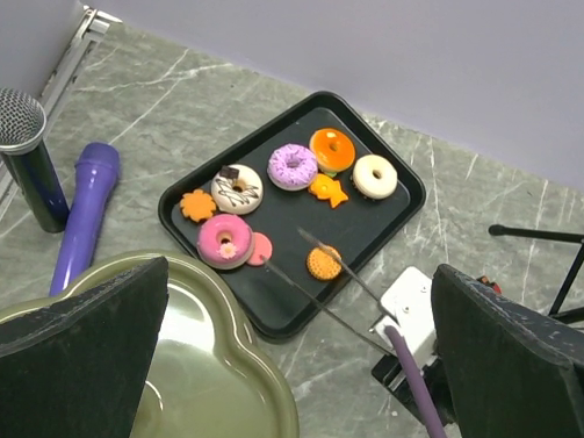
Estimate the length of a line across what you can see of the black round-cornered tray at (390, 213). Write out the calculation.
Physical size ≈ 24.0 cm
Edge pixels: (234, 144), (358, 268)
Size in the image = √((358 − 234)² + (268 − 144)²) = 175 px
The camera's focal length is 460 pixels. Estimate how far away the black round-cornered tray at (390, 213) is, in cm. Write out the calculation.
Depth = focal length × physical size ÷ size in the image = 460 × 24.0 ÷ 175 = 63.1 cm
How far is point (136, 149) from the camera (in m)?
0.601
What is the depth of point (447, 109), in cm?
73.0
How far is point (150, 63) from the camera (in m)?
0.660
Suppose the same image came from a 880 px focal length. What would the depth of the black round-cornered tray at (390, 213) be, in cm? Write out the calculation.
Depth = focal length × physical size ÷ size in the image = 880 × 24.0 ÷ 175 = 120.7 cm
